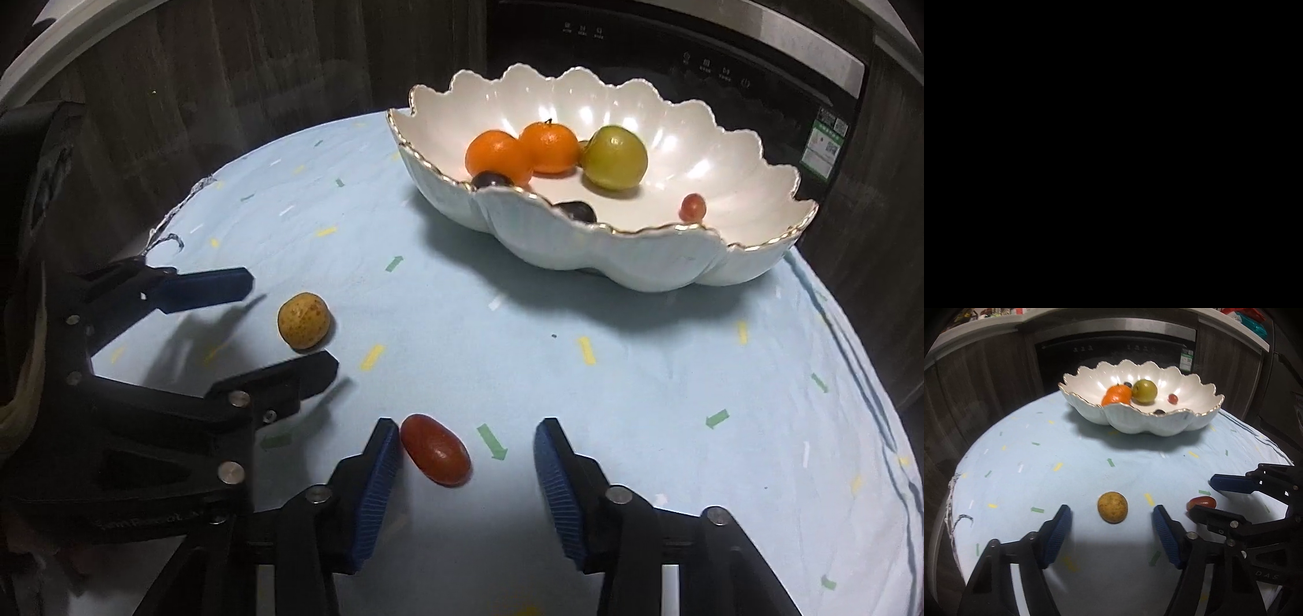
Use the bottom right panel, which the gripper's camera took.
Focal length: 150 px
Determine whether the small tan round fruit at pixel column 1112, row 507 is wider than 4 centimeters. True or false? False.
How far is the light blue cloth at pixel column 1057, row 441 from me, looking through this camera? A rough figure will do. About 20 centimeters.
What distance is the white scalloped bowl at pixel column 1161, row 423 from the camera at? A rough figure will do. About 14 centimeters.
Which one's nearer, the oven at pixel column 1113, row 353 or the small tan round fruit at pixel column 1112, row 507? The small tan round fruit.
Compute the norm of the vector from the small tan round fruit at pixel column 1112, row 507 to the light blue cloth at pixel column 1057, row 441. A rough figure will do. About 14 centimeters.
